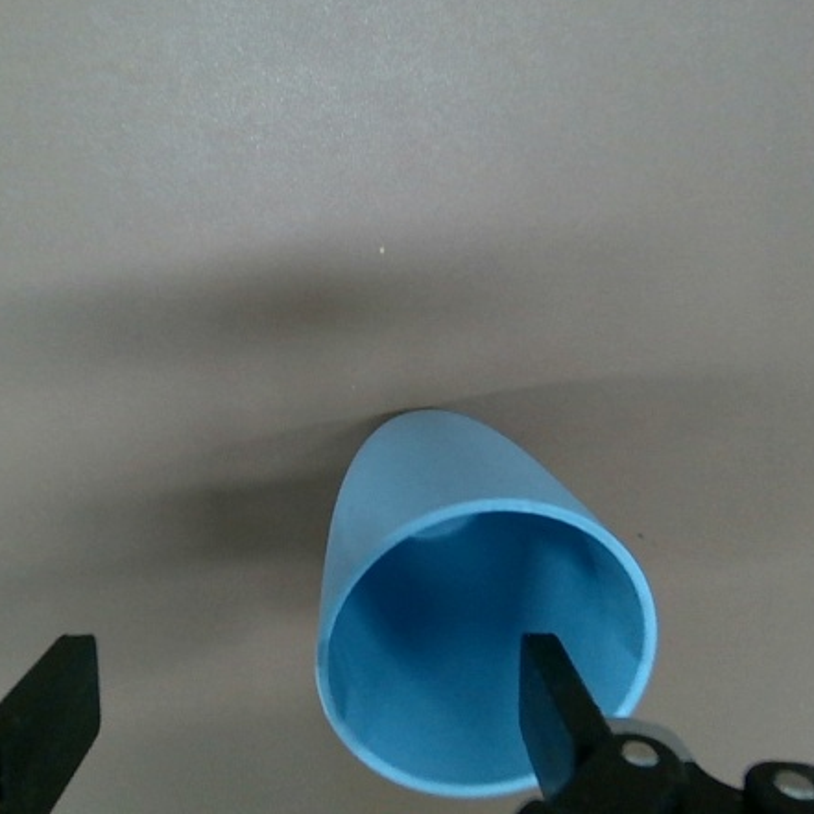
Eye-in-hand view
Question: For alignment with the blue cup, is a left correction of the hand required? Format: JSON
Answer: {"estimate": false}

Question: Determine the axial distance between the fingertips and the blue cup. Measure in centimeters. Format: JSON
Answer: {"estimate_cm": 9.1}

